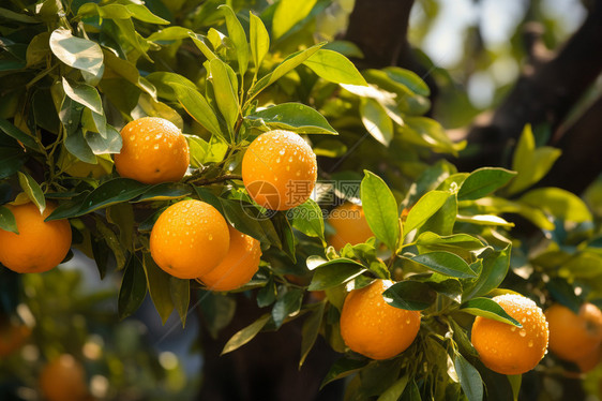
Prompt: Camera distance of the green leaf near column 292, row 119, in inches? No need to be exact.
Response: Approx. 34in.

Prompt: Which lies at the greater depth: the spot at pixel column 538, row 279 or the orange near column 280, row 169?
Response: The spot at pixel column 538, row 279.

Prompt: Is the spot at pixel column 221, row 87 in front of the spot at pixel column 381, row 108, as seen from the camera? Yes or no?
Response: Yes.

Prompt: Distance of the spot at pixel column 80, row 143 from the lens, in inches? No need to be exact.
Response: Approx. 33in.

